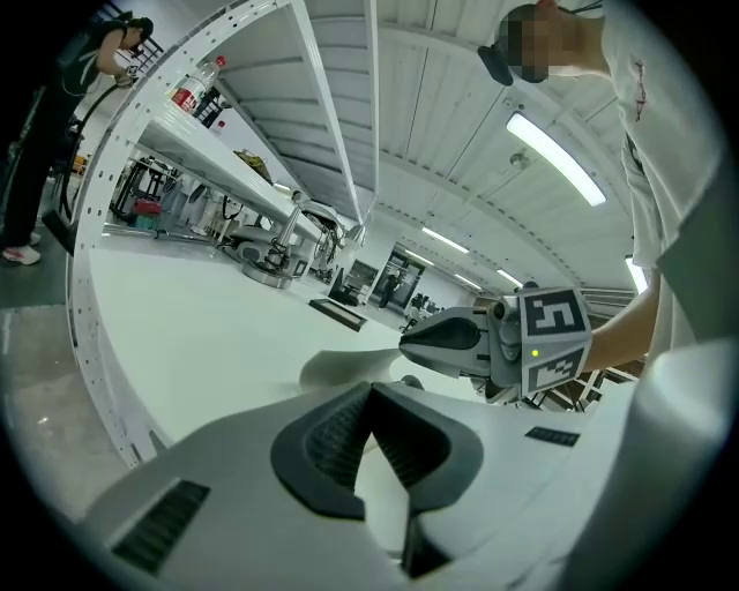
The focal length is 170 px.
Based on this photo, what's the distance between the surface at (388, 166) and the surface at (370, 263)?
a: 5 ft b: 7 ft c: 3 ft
b: 7 ft
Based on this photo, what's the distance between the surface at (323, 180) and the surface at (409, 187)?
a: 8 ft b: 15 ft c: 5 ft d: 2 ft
a: 8 ft
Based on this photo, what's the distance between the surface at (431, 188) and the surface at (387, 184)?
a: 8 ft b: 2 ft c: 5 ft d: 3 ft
d: 3 ft
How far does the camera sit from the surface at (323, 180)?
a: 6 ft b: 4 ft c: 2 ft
b: 4 ft
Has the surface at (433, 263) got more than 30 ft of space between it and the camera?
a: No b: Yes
a: No
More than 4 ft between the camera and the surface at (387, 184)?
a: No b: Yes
b: Yes
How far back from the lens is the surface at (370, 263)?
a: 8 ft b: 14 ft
b: 14 ft
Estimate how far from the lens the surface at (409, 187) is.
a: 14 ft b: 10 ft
b: 10 ft
